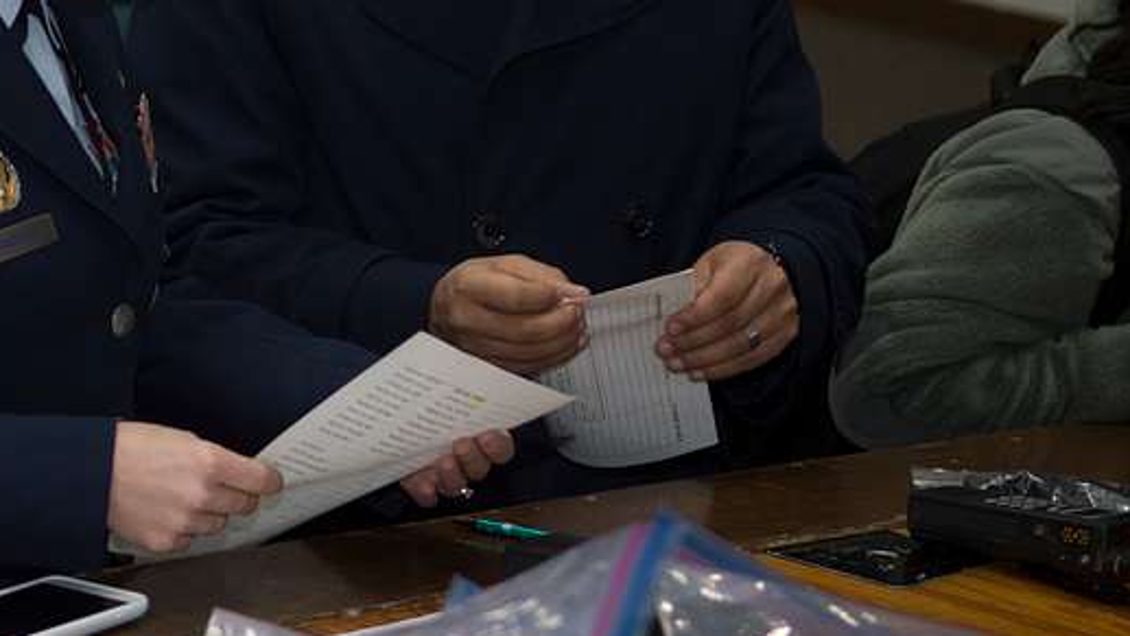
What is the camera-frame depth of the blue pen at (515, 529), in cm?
209.0
